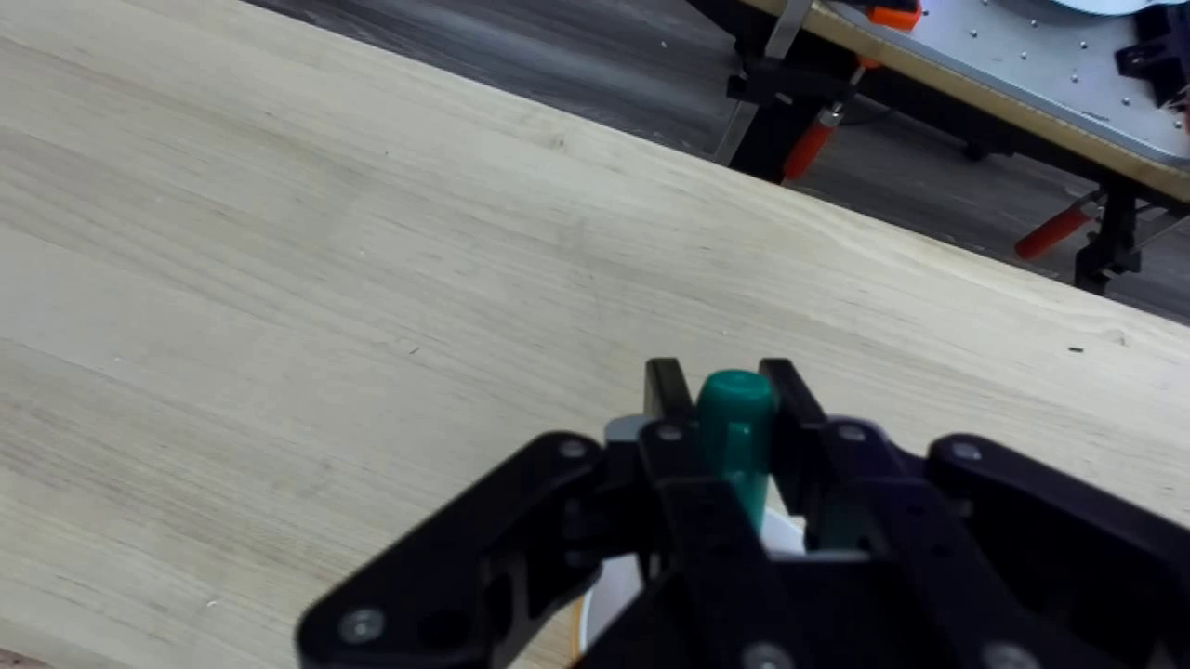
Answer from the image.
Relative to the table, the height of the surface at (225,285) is 0 mm.
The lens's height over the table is 267 mm.
